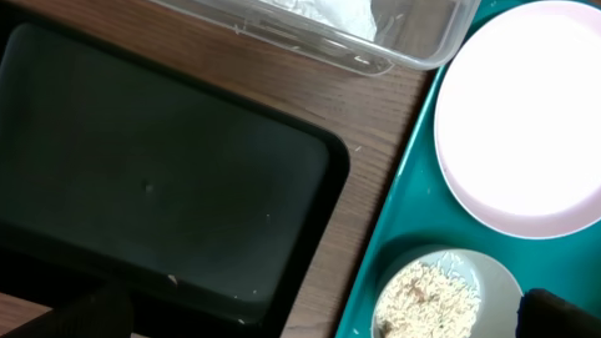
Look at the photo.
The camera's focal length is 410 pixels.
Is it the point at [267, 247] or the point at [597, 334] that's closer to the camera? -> point at [597, 334]
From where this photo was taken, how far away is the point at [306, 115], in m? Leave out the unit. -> 0.318
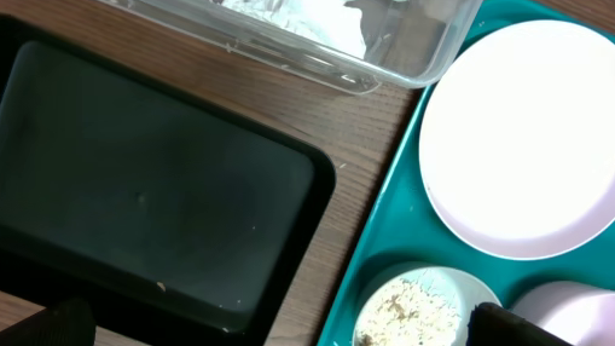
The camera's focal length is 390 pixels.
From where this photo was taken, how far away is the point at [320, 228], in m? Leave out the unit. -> 0.332
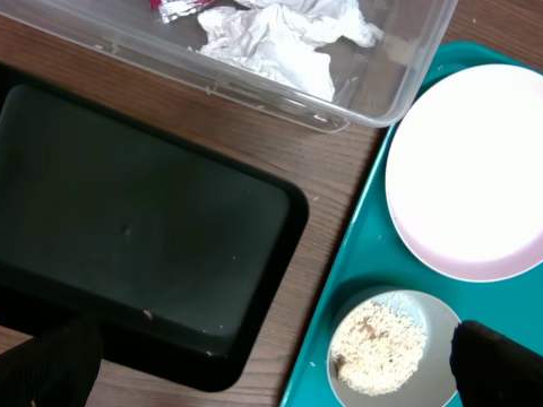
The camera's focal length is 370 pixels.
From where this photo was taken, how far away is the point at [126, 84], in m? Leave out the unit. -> 0.303
